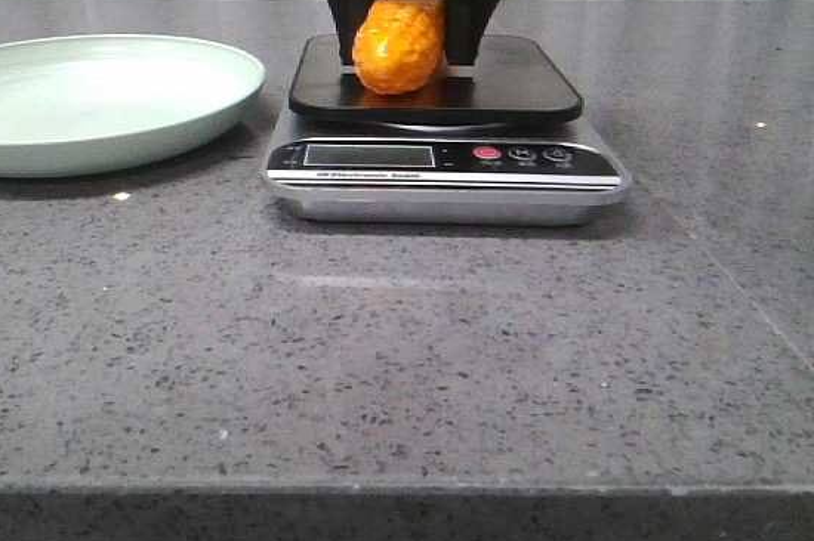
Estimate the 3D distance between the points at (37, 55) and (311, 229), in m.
0.271
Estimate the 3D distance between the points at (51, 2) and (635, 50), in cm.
68.5
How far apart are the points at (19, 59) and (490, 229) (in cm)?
32.9
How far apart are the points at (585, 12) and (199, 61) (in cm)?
47.5
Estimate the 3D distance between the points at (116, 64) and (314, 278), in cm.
25.9
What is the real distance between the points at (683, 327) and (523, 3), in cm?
64.2
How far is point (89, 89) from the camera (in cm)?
46.5
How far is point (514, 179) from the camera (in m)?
0.286
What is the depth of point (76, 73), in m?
0.472
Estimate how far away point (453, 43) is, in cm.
36.2
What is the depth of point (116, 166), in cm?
31.9
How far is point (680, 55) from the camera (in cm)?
84.4
